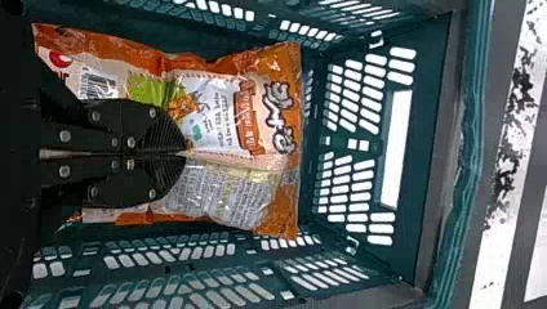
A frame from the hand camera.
(1) Is the spot at pixel x=492, y=101 more than 80cm from where the picture was taken? Write 1 for yes and 0 for no.
Solution: 1
(2) Taking depth into account, what's the distance between the spot at pixel x=441, y=256 and the spot at pixel x=399, y=215? In centimetres, please. Leave out the unit.
Solution: 4
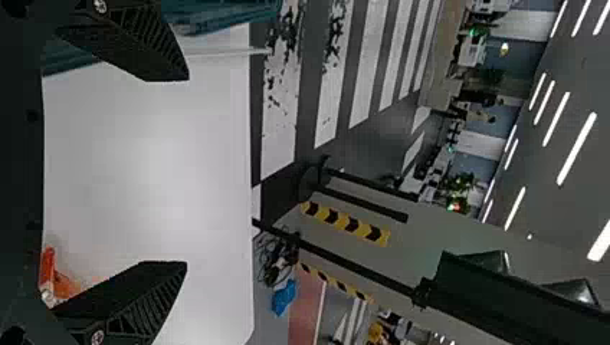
(3) Is the orange bag located at x=53, y=276 more than 50cm from where the picture was taken? Write 1 for yes and 0 for no.
Solution: 0
(4) Taking depth into account, what's the distance between the spot at pixel x=410, y=281 and the spot at pixel x=479, y=85? In centimetres, please. Leave out the unit.
Solution: 1276
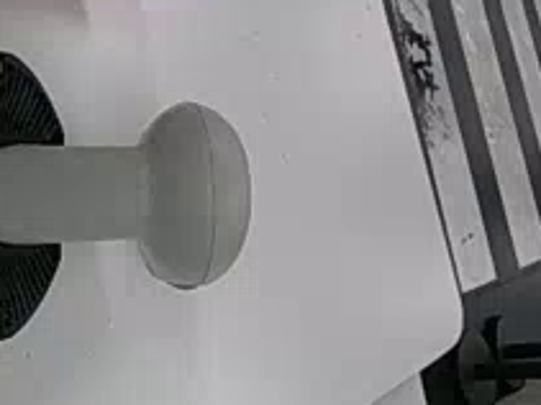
(5) Is the spot at pixel x=339, y=216 more than 80cm from where the picture was taken? Write 1 for yes and 0 for no.
Solution: 0
(6) Taking depth into account, what's the distance between the spot at pixel x=339, y=216 and the spot at pixel x=101, y=37? In centimetres, please. Leave out the unit.
Solution: 21
